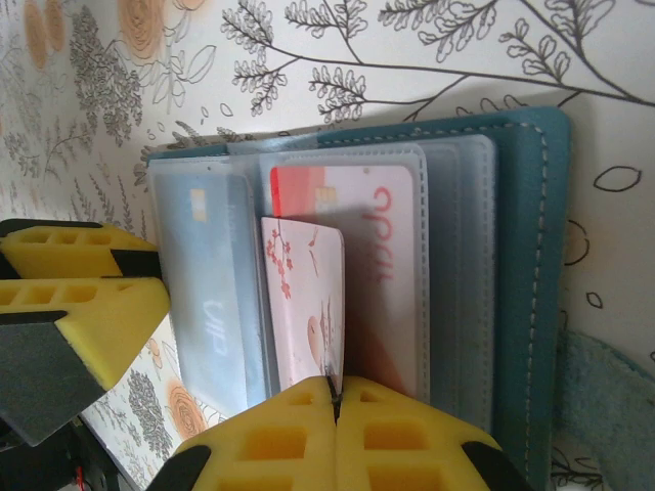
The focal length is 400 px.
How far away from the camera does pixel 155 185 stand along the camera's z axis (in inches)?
5.98

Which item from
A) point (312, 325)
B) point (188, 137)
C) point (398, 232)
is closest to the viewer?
point (398, 232)

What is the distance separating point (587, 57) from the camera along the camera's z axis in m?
0.065

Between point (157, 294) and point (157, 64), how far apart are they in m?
0.091

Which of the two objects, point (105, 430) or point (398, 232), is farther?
point (105, 430)

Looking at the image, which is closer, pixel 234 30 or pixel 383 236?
pixel 383 236

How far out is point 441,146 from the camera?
7.3cm

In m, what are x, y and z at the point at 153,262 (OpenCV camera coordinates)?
(-0.078, 0.008, 0.175)

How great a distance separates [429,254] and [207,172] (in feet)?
0.261

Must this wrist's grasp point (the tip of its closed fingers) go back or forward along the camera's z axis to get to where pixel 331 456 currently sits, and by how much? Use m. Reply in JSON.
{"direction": "back", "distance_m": 0.034}

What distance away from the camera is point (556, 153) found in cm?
6.8

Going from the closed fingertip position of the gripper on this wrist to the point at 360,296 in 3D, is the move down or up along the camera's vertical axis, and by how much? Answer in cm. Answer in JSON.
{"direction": "up", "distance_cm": 2.5}

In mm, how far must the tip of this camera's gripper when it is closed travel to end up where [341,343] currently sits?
19

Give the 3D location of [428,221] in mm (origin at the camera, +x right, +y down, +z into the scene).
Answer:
(17, -4, 71)

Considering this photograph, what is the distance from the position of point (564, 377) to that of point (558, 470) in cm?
2.1

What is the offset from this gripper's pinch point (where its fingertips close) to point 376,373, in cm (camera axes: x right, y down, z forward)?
(0.9, -0.8, -0.7)

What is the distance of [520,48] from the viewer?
0.071m

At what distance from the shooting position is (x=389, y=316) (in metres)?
0.080

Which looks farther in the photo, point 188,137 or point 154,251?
point 154,251

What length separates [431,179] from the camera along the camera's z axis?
0.248 feet

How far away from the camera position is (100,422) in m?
0.341

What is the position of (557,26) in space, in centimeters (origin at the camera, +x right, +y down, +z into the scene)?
(3.8, -3.7, 6.7)

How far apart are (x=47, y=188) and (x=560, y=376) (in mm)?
351

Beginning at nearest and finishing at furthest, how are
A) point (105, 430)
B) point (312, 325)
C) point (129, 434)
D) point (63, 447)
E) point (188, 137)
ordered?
point (312, 325) → point (188, 137) → point (129, 434) → point (105, 430) → point (63, 447)

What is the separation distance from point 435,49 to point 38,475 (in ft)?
1.551

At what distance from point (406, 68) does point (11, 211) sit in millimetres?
479

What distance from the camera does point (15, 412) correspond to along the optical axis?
133 mm
